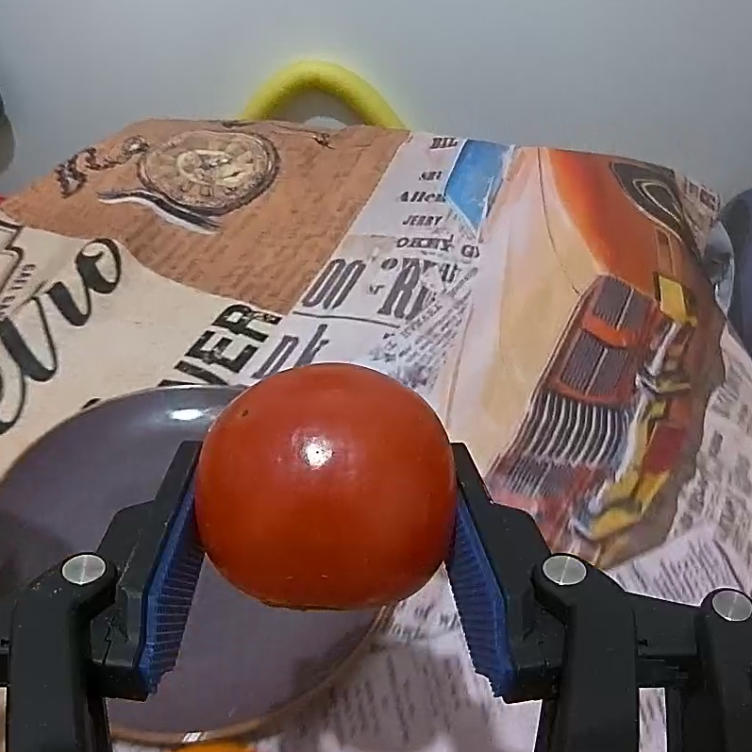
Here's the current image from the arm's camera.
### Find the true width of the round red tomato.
Roughly 0.046m.

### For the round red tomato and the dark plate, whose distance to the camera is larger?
The dark plate.

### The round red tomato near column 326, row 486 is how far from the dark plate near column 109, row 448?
Roughly 0.229m.

